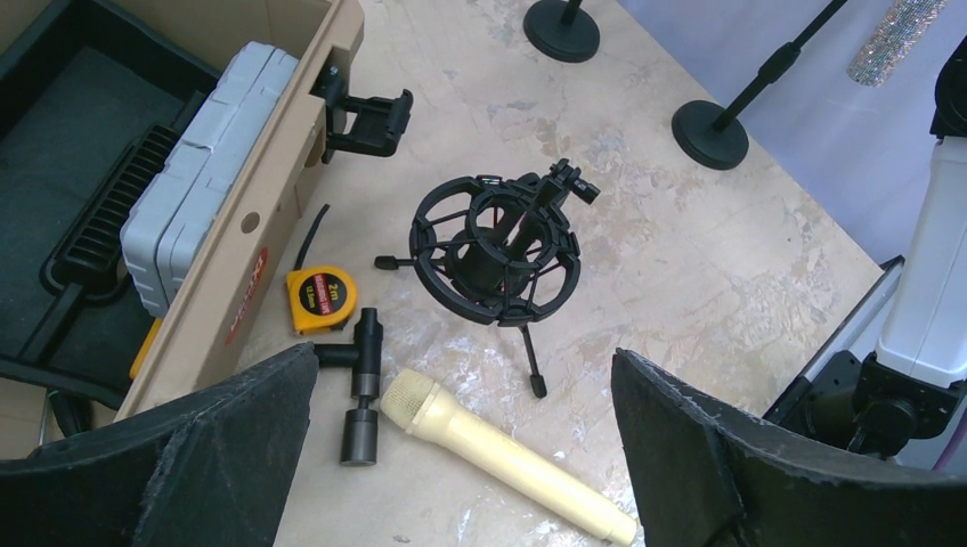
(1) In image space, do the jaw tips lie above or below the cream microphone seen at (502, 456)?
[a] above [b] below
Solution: a
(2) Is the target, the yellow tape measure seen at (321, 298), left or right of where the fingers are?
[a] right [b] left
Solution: b
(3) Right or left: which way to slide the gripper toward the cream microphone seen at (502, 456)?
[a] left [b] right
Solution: b
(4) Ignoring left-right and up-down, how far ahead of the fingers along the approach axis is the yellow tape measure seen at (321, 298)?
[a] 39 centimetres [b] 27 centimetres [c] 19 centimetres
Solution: c
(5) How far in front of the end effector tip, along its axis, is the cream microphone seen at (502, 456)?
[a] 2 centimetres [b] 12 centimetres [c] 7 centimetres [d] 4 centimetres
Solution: c
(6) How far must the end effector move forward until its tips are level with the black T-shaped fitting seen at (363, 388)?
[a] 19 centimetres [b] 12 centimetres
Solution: b
